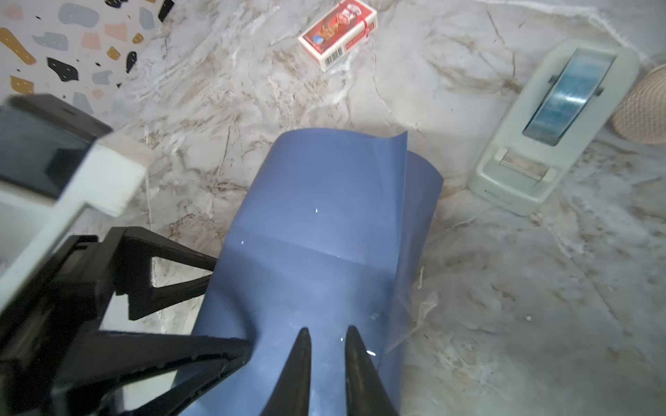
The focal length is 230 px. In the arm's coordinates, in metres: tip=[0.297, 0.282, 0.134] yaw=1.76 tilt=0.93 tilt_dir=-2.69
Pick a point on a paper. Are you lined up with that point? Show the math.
Paper: pixel (316, 216)
Where the gripper would land if lowered vertically: (370, 327)
Gap right in the image ≈ -0.017 m
Gap up in the image ≈ 0.062 m
Image right, in the arm's axes = (cos(yaw), sin(yaw)) = (cos(1.76), sin(1.76)) = (-0.188, 0.982)
Image up, in the arm's axes = (-sin(yaw), cos(yaw)) = (-0.982, -0.188)
Move = gap right × image right + gap up × image up = -0.017 × (-0.188, 0.982) + 0.062 × (-0.982, -0.188) = (-0.058, -0.028) m
New position = tip + move = (0.297, 0.282) + (-0.058, -0.028) = (0.239, 0.254) m
Distance to move = √((-0.058)² + (-0.028)²) = 0.064 m
Lined up (within 0.02 m)? 0.064 ≥ 0.02, so no
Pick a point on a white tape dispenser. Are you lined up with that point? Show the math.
White tape dispenser: pixel (552, 125)
Where the gripper would land if lowered vertically: (370, 327)
Gap right in the image ≈ 0.142 m
Gap up in the image ≈ 0.120 m
Image right, in the arm's axes = (cos(yaw), sin(yaw)) = (cos(1.76), sin(1.76)) = (-0.188, 0.982)
Image up, in the arm's axes = (-sin(yaw), cos(yaw)) = (-0.982, -0.188)
Move = gap right × image right + gap up × image up = 0.142 × (-0.188, 0.982) + 0.120 × (-0.982, -0.188) = (-0.145, 0.117) m
New position = tip + move = (0.297, 0.282) + (-0.145, 0.117) = (0.152, 0.399) m
Distance to move = √((-0.145)² + 0.117²) = 0.186 m
Lined up (within 0.02 m)? 0.186 ≥ 0.02, so no
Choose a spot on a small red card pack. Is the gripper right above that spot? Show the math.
Small red card pack: pixel (338, 32)
Where the gripper would land if lowered vertically: (370, 327)
Gap right in the image ≈ -0.011 m
Gap up in the image ≈ 0.311 m
Image right, in the arm's axes = (cos(yaw), sin(yaw)) = (cos(1.76), sin(1.76)) = (-0.188, 0.982)
Image up, in the arm's axes = (-sin(yaw), cos(yaw)) = (-0.982, -0.188)
Move = gap right × image right + gap up × image up = -0.011 × (-0.188, 0.982) + 0.311 × (-0.982, -0.188) = (-0.303, -0.069) m
New position = tip + move = (0.297, 0.282) + (-0.303, -0.069) = (-0.006, 0.213) m
Distance to move = √((-0.303)² + (-0.069)²) = 0.311 m
Lined up (within 0.02 m)? 0.311 ≥ 0.02, so no
